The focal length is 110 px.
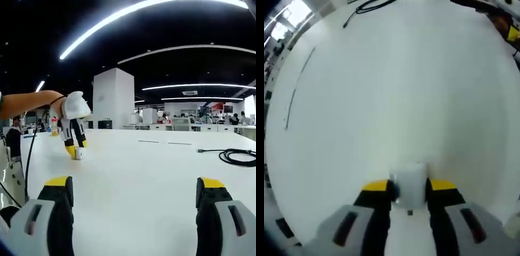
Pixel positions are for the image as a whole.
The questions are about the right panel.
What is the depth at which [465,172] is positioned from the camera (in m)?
0.109

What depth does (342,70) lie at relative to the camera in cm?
18.0

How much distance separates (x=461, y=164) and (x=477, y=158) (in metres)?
0.024

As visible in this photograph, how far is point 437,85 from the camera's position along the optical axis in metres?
0.130

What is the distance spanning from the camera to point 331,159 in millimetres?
163

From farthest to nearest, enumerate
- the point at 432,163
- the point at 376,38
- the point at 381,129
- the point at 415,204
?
1. the point at 376,38
2. the point at 381,129
3. the point at 432,163
4. the point at 415,204

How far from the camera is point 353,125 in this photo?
0.156 meters

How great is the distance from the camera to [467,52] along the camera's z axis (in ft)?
0.398

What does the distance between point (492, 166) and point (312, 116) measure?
1.043ft

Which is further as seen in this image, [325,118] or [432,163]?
[325,118]

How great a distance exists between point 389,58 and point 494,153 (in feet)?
0.692

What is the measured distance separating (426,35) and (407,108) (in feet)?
0.479

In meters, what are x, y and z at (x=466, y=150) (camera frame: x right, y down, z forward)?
(0.089, 0.027, 0.112)

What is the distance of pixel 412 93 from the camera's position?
0.138 metres

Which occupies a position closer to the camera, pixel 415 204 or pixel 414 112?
pixel 415 204

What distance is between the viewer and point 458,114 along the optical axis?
0.391 feet

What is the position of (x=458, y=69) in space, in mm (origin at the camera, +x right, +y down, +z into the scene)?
(91, -85, 124)

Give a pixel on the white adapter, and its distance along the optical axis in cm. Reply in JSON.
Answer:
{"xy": [410, 184], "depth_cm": 8.9}

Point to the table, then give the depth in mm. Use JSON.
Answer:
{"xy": [394, 96], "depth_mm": 144}
